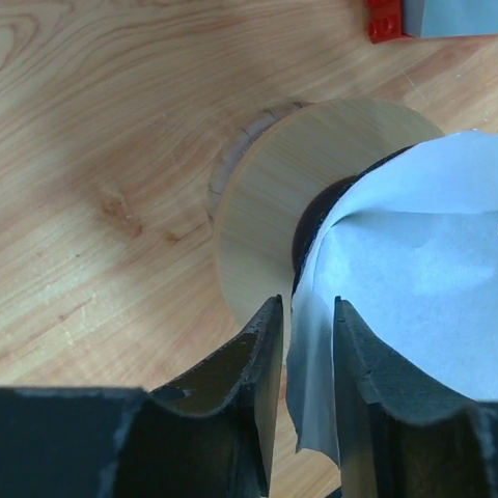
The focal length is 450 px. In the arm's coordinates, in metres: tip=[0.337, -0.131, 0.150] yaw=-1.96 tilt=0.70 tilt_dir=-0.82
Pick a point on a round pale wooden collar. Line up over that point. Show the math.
Round pale wooden collar: pixel (317, 147)
Spot straight below the gripper: (307, 305)
Error right in the picture ≈ 0.014 m
Error up in the picture ≈ 0.050 m
Picture right, in the arm's axes = (cos(yaw), sin(yaw)) = (cos(-1.96), sin(-1.96)) = (-0.379, -0.925)
Picture up, in the arm's axes = (-sin(yaw), cos(yaw)) = (0.925, -0.379)
Move = error right × picture right + error up × picture up = 0.014 × (-0.379, -0.925) + 0.050 × (0.925, -0.379) = (0.041, -0.032) m
Target = tip + move = (0.337, -0.131) + (0.041, -0.032) = (0.378, -0.163) m
Distance to move = √(0.041² + (-0.032)²) = 0.052 m
Already lined up (within 0.02 m)? 0.052 ≥ 0.02, so no
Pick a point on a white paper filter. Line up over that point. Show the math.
White paper filter: pixel (479, 301)
Spot straight below the gripper: (307, 305)
Error right in the picture ≈ 0.065 m
Error up in the picture ≈ -0.004 m
Picture right, in the arm's axes = (cos(yaw), sin(yaw)) = (cos(-1.96), sin(-1.96)) = (-0.379, -0.925)
Picture up, in the arm's axes = (-sin(yaw), cos(yaw)) = (0.925, -0.379)
Move = error right × picture right + error up × picture up = 0.065 × (-0.379, -0.925) + (-0.004) × (0.925, -0.379) = (-0.028, -0.059) m
Target = tip + move = (0.337, -0.131) + (-0.028, -0.059) = (0.309, -0.190) m
Distance to move = √((-0.028)² + (-0.059)²) = 0.065 m
Already lined up (within 0.02 m)? 0.065 ≥ 0.02, so no
